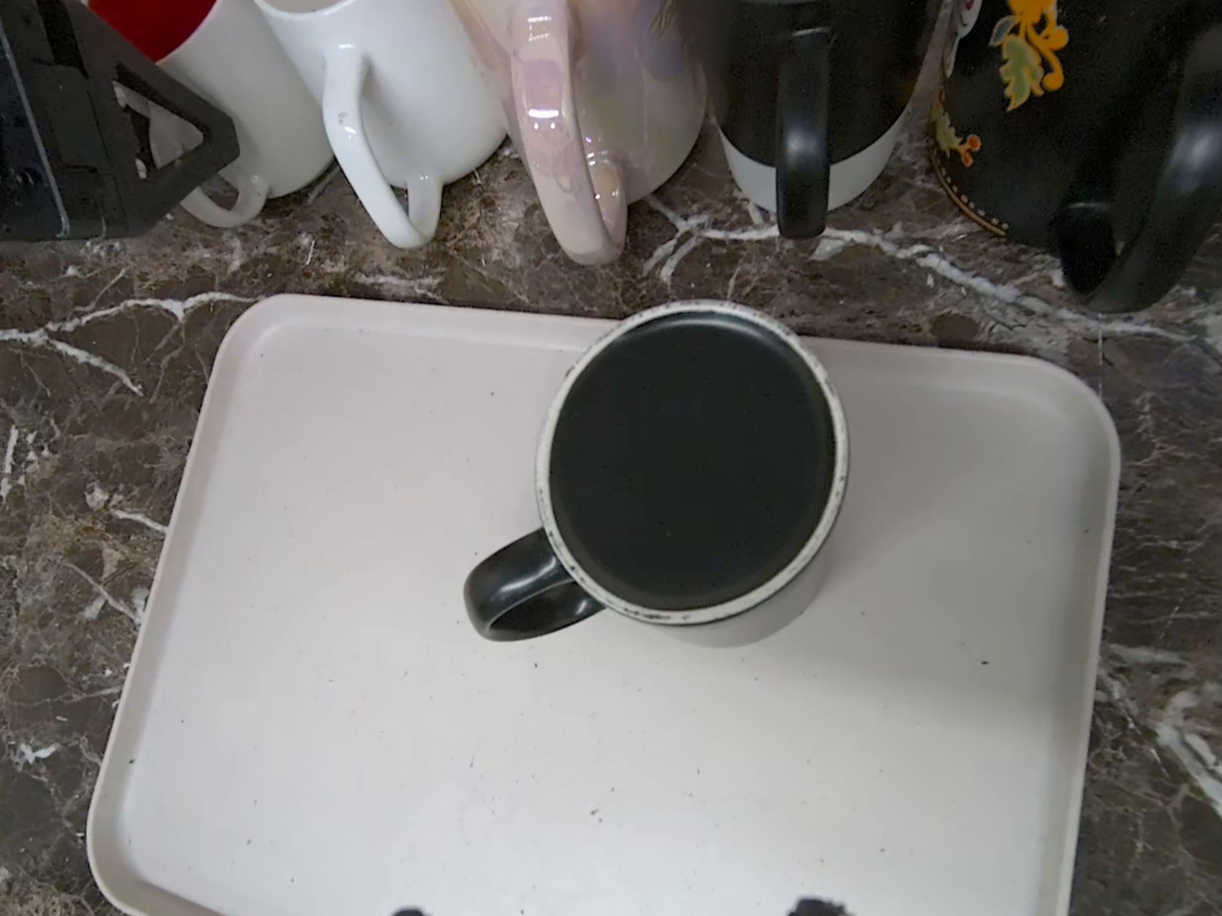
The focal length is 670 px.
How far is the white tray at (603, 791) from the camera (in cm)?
26.9
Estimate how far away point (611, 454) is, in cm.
17.4
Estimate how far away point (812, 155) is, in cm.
19.2
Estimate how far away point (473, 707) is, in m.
0.274
